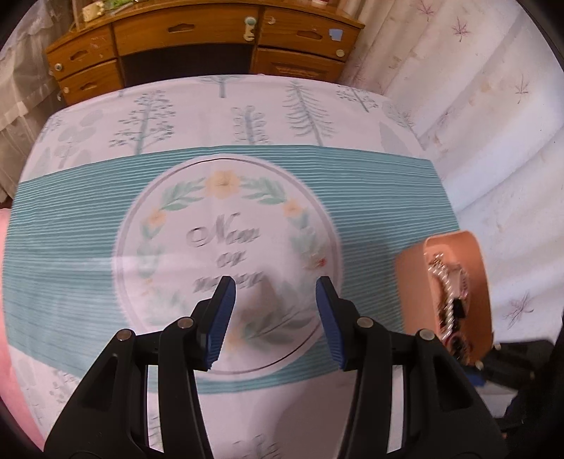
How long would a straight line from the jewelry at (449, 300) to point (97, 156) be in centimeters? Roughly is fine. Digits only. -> 44
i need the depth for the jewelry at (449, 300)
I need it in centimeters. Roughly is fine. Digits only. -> 17
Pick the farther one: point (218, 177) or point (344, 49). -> point (344, 49)
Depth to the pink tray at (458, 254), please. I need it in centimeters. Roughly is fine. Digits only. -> 21
